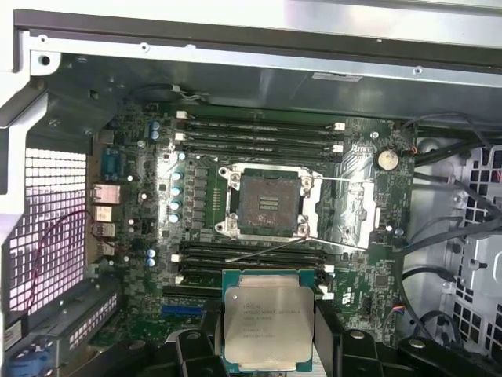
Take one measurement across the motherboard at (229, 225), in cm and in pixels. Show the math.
Physical size: about 30.8 cm
Edge pixels: (95, 224), (406, 227)
Size in pixels = sqrt((406 - 95)^2 + (227 - 224)^2) = 311 px
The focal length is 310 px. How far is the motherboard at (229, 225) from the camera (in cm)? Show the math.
Depth = focal length * physical size / size in pixels = 310 * 30.8 / 311 = 30.7 cm
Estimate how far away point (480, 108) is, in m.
0.24
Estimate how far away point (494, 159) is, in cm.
29.0
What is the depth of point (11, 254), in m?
0.18
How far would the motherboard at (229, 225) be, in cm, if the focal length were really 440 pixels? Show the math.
Depth = focal length * physical size / size in pixels = 440 * 30.8 / 311 = 43.6 cm
